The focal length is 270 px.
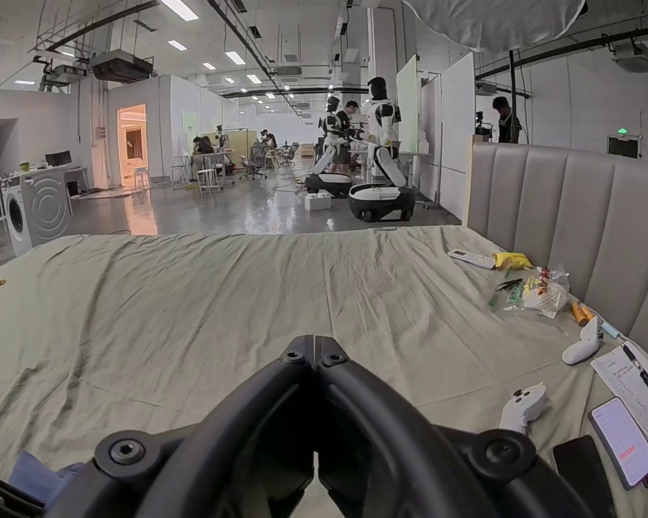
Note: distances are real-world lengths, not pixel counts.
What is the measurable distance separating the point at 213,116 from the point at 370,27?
15.840 ft

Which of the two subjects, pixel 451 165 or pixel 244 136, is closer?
pixel 451 165

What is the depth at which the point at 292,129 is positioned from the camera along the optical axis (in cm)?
653.6

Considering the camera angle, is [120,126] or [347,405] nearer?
[347,405]

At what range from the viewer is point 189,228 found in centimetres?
290.7

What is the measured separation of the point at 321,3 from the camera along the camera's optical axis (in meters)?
4.60

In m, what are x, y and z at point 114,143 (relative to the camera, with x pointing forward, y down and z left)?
(5.456, -2.932, 5.697)

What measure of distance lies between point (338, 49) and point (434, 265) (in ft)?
25.32

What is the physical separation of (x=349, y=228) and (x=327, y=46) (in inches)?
254.28

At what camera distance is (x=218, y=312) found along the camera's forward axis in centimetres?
53.7

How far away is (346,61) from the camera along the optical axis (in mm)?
5973

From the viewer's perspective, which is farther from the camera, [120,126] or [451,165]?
[120,126]

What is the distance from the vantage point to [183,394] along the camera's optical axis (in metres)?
0.34

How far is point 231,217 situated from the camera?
10.794 ft

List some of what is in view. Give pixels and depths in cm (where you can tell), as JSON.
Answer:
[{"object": "white game controller", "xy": [523, 402], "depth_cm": 26.4}, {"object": "lit screen", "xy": [625, 447]}]

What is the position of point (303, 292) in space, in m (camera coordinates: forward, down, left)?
(0.623, 0.077, 0.046)

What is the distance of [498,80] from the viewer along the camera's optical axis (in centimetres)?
618.5

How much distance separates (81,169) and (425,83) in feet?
26.72
